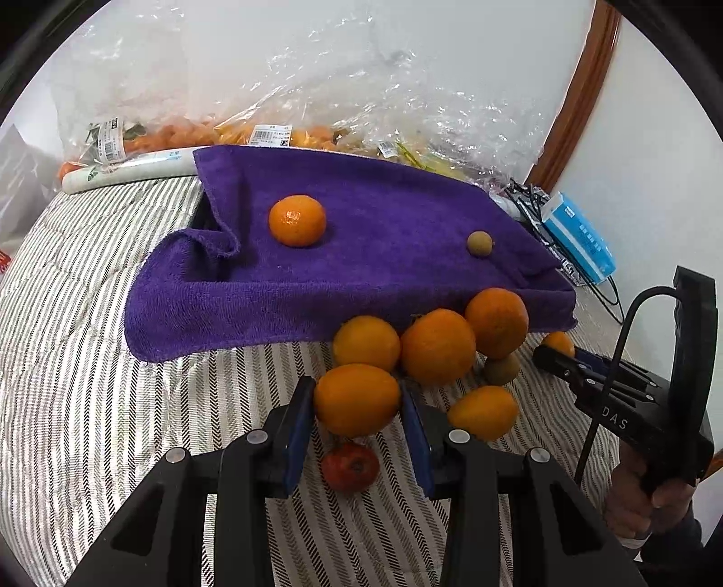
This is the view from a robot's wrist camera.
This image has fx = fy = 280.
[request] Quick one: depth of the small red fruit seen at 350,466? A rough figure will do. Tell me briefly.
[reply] Somewhere near 10 cm.
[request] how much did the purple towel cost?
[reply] can't tell from the photo
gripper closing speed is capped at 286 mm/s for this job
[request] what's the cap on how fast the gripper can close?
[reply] 286 mm/s
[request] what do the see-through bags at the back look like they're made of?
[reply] they look like thin clear plastic.
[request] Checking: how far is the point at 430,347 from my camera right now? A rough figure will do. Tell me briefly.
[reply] It's 13 cm away.
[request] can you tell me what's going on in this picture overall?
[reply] a black two-jawed gripper is reaching over a striped, quilted-looking cover, with an oval orange fruit between its fingers. more round fruits sit nearby, and a couple of things rest on a purple cloth behind them. there are clear plastic bags at the back and a hand holding a black device on the right.
